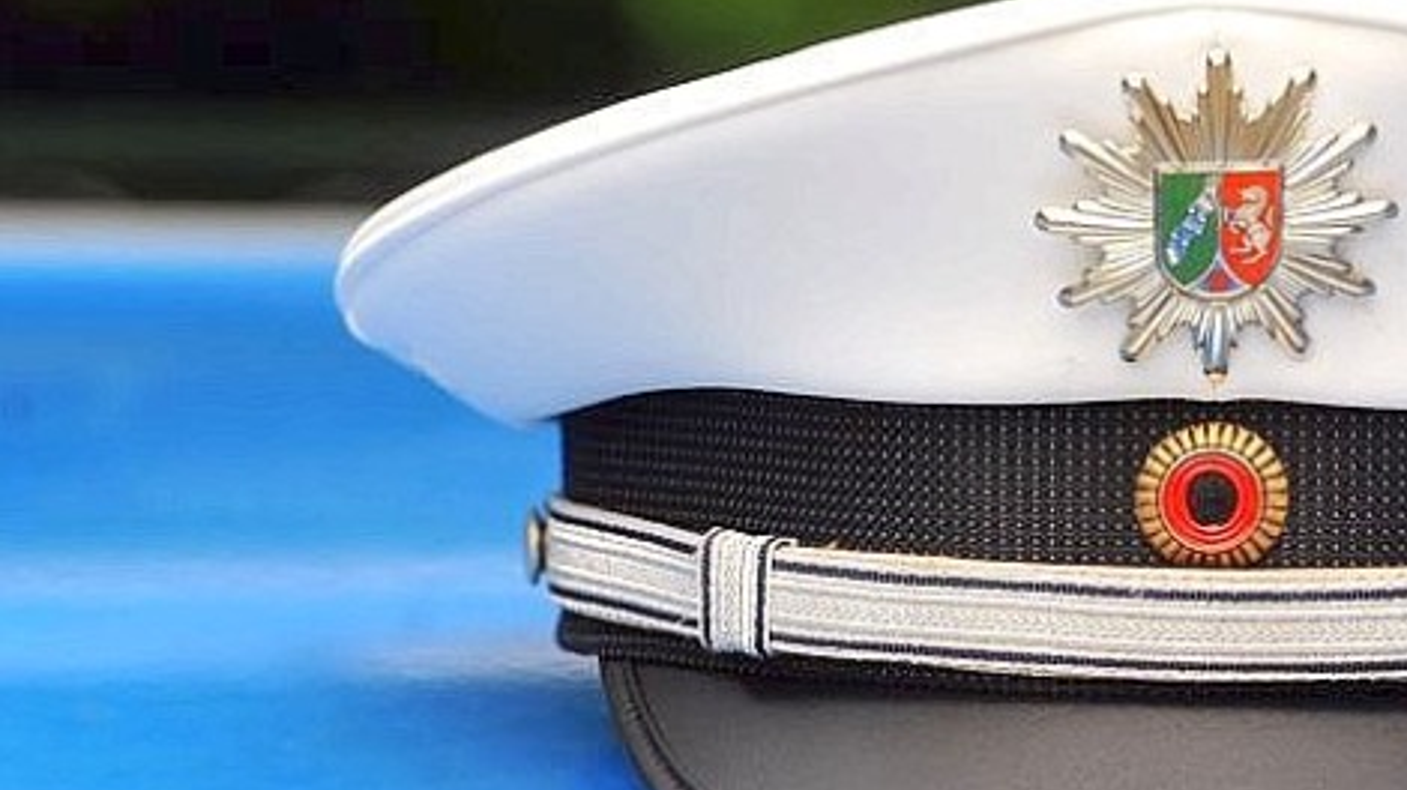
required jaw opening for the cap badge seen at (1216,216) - 2 inches
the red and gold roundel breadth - 1 inch
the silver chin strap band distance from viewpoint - 33 inches
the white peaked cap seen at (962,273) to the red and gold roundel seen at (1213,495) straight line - 2 inches
